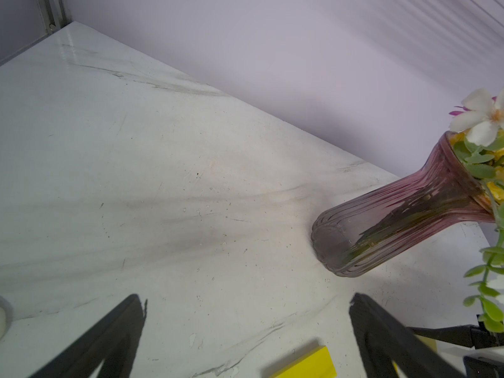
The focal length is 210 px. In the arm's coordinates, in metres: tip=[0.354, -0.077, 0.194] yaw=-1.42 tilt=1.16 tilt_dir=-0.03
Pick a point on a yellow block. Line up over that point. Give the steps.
Yellow block: at (315, 365)
Spot straight below the gripper: (185, 337)
Error right in the picture ≈ 0.159 m
Error up in the picture ≈ -0.023 m
Picture right, in the arm's axes = (cos(yaw), sin(yaw)) = (cos(-1.42), sin(-1.42)) = (0.150, -0.989)
Picture up, in the arm's axes = (-sin(yaw), cos(yaw)) = (0.989, 0.150)
Move = error right × picture right + error up × picture up = 0.159 × (0.150, -0.989) + (-0.023) × (0.989, 0.150) = (0.001, -0.161) m
New position = tip + move = (0.354, -0.077) + (0.001, -0.161) = (0.355, -0.238) m
Length of the move = √(0.001² + (-0.161)²) = 0.161 m
Already lined up (within 0.02 m)? 0.161 ≥ 0.02, so no
